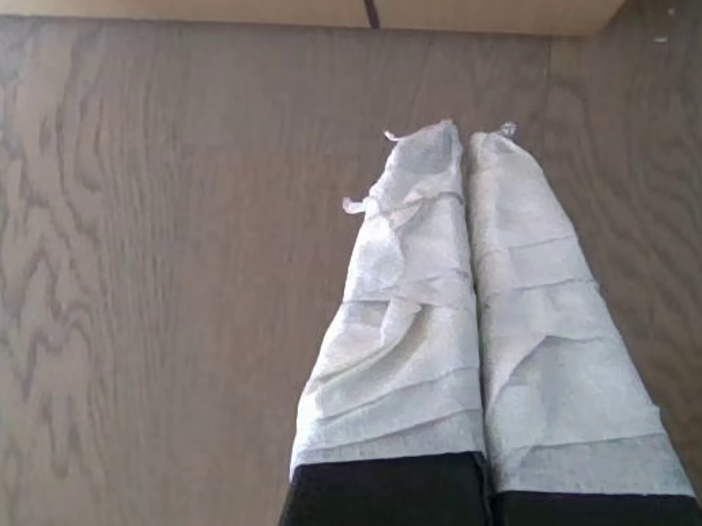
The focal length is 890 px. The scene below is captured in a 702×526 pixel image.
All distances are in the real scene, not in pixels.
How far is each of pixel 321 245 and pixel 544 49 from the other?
0.227 m

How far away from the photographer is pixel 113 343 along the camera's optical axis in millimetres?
690

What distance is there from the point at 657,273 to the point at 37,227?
475 millimetres

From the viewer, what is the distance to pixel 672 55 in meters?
0.661

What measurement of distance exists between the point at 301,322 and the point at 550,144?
23.2 centimetres

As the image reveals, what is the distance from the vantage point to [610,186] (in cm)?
66.5

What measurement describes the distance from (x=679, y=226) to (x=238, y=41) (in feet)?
1.194

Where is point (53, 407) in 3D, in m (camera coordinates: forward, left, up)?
(0.694, 0.227, -0.109)

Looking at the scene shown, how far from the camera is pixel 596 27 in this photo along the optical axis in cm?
61.4

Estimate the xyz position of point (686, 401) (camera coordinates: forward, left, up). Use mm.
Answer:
(663, -250, -102)

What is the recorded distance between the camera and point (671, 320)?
0.664 meters

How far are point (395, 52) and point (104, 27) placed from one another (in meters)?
0.228

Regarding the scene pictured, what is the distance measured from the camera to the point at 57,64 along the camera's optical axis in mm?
689

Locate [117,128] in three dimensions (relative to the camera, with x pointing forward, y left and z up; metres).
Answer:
(0.687, 0.180, 0.105)

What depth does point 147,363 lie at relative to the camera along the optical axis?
2.258ft

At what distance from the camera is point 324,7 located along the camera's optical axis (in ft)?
1.975

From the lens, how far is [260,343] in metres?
0.682

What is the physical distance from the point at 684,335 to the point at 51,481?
0.492m
